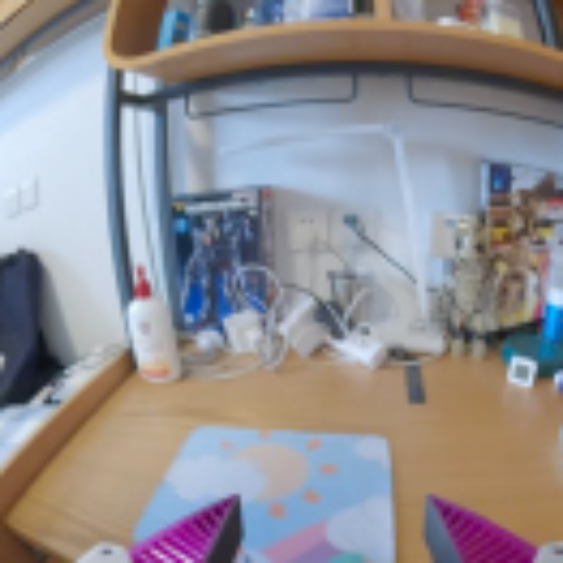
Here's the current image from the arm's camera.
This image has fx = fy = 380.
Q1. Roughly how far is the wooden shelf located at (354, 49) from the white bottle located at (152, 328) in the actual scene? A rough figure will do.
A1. 21 inches

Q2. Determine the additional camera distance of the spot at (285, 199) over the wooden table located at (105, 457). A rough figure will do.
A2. 13 inches

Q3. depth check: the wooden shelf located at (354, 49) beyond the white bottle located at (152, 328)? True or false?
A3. False

